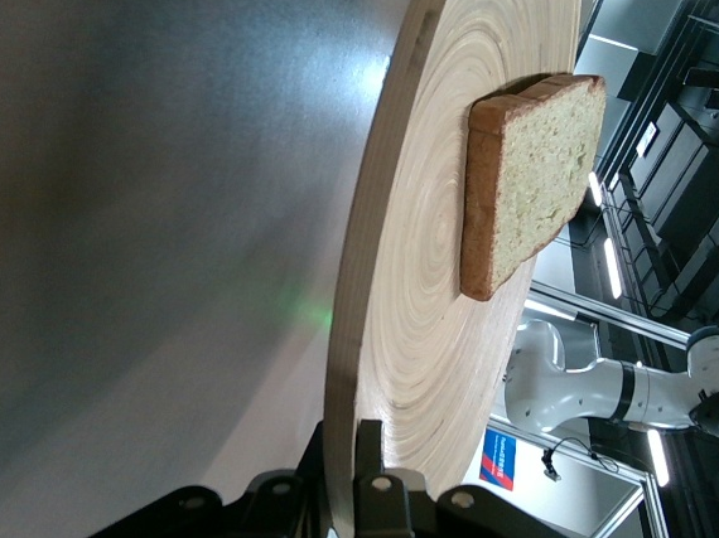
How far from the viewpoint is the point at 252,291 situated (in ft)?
0.903

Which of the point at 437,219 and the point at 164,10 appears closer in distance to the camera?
the point at 164,10

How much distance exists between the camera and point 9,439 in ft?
0.430

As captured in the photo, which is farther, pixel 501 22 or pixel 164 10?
pixel 501 22

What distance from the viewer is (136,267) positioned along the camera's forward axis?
160 millimetres

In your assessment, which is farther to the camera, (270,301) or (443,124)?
(270,301)

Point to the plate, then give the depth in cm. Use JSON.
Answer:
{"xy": [438, 297], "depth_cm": 19.8}

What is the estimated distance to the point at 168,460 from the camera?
0.238 metres

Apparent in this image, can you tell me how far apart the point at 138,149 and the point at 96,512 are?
0.457 ft

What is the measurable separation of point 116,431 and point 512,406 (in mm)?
749

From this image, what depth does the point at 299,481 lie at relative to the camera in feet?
0.395

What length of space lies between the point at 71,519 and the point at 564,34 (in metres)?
0.286

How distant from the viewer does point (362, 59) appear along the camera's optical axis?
0.325m

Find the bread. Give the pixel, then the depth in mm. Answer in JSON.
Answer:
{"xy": [532, 170], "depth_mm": 201}

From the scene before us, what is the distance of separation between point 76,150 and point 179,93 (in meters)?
0.043

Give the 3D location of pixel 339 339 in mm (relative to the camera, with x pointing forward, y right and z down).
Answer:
(119, -5, 17)

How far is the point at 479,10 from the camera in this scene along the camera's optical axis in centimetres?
15.0

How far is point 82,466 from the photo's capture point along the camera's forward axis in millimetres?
169

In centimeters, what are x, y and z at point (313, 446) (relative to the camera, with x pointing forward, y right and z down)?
(14.3, -1.3, 5.2)
